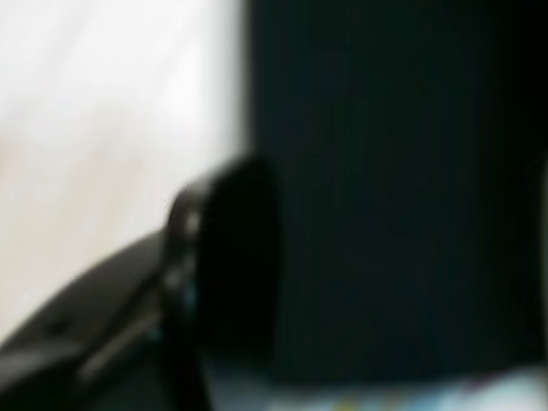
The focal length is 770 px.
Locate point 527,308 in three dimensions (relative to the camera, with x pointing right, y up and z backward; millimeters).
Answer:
(66, -27, -190)

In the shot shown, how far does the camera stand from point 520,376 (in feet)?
0.64

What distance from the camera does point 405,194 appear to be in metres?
0.20

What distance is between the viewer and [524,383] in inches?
7.65

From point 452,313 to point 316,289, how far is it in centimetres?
3.6

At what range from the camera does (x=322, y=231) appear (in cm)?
19.7

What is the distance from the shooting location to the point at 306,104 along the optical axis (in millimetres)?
201

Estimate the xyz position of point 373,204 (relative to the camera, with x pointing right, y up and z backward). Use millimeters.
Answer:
(26, 0, -196)

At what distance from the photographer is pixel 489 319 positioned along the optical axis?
19.2cm

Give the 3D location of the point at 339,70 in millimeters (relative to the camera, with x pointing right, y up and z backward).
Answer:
(18, 34, -198)

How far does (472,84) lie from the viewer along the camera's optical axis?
7.54 inches

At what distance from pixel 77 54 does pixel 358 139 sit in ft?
0.25

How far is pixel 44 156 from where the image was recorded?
0.21 metres

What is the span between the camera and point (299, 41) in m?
0.20
